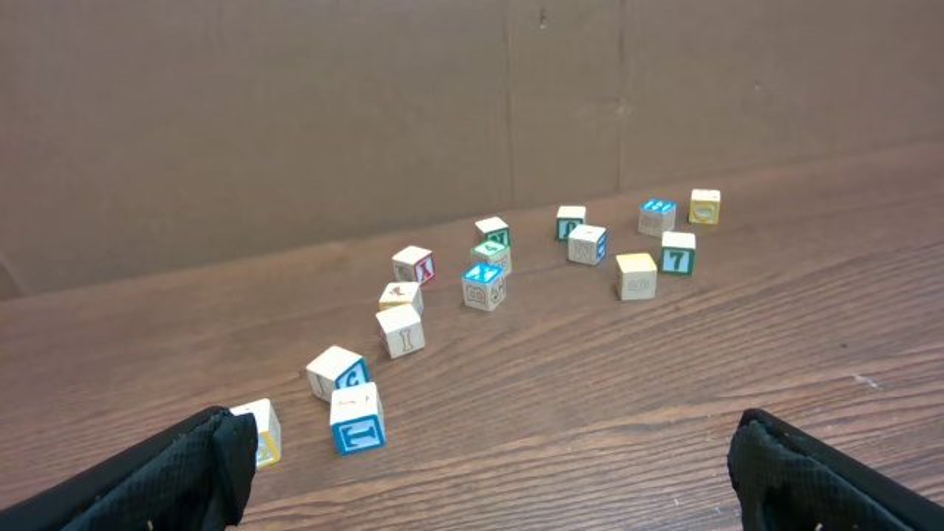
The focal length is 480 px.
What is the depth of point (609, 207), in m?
0.617
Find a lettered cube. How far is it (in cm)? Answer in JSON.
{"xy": [359, 432], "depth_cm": 30.5}
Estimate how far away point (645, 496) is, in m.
0.265
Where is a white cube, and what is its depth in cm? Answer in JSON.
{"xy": [401, 325], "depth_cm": 38.4}
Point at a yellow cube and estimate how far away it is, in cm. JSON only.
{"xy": [705, 198], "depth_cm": 54.0}
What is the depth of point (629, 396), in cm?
33.2
